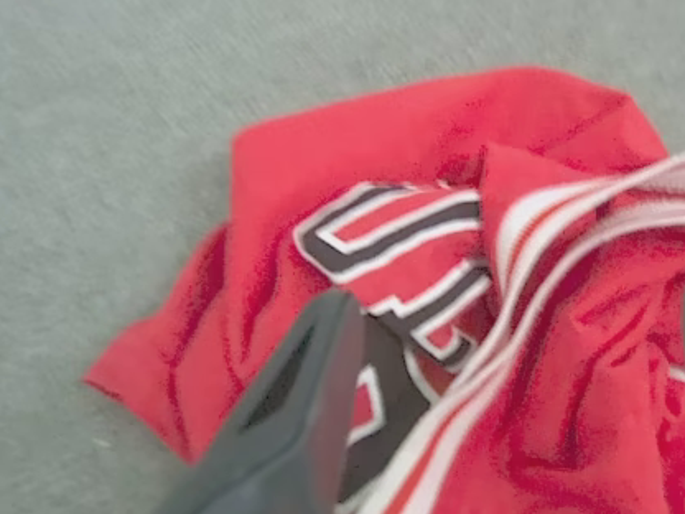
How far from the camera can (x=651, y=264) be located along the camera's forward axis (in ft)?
0.61

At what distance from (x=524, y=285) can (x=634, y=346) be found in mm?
29

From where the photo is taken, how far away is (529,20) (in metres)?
0.30

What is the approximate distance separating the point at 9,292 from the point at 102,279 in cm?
2.4

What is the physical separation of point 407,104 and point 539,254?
0.06m

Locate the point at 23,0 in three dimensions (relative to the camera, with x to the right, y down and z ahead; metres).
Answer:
(-0.113, -0.092, 0.311)

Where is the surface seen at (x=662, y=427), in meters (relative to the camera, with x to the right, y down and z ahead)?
(0.072, 0.039, 0.175)

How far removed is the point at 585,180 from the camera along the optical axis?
19.5 cm

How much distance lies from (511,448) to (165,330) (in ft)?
0.31

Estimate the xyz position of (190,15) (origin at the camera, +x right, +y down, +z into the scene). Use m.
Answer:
(-0.055, -0.088, 0.305)

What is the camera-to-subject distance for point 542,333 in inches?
7.33

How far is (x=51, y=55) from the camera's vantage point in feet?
0.97

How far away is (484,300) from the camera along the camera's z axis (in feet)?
0.63

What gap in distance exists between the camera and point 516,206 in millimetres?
193

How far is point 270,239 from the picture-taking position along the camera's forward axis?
214 mm

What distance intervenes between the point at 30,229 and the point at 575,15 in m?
0.20

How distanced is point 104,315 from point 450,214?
10.6cm

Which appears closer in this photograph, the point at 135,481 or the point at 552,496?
the point at 552,496

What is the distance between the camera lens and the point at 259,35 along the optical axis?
11.75 inches
